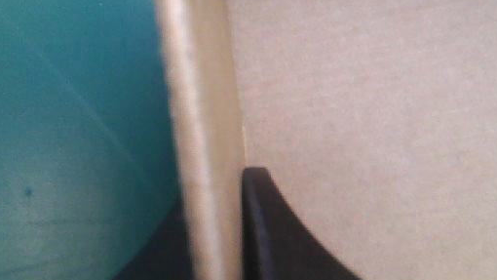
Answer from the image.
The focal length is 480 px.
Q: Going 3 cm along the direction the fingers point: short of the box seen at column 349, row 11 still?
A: yep
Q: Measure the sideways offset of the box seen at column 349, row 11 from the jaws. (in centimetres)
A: right by 3.8 cm
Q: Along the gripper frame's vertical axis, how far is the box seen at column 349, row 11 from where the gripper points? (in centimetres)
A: up by 3.7 cm
